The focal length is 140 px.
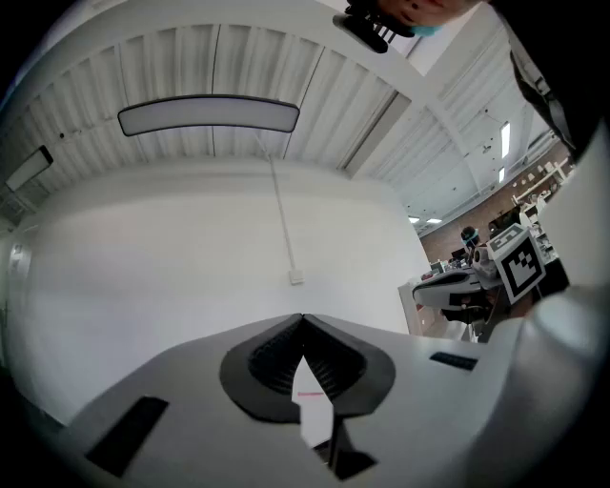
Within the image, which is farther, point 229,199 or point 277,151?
point 277,151

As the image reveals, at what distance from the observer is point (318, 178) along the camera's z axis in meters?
1.479

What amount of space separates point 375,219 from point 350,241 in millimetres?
552

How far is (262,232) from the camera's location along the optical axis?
3.282 feet

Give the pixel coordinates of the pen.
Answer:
[311,393]

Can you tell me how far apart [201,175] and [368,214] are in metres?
1.700

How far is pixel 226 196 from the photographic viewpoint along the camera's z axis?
1014 mm

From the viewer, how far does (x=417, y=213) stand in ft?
11.432

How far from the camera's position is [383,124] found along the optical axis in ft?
3.738

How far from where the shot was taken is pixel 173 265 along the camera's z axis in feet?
2.294

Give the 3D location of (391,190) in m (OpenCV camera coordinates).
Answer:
(1.444, -0.895, 2.065)

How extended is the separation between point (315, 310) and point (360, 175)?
1.683 metres

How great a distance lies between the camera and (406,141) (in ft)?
4.496

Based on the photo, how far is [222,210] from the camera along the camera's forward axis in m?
0.959

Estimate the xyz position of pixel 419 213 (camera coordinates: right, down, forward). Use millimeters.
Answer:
(3424, -899, 3502)

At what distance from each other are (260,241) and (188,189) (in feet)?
2.469

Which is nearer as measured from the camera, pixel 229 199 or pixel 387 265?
pixel 229 199

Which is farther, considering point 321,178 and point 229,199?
point 321,178
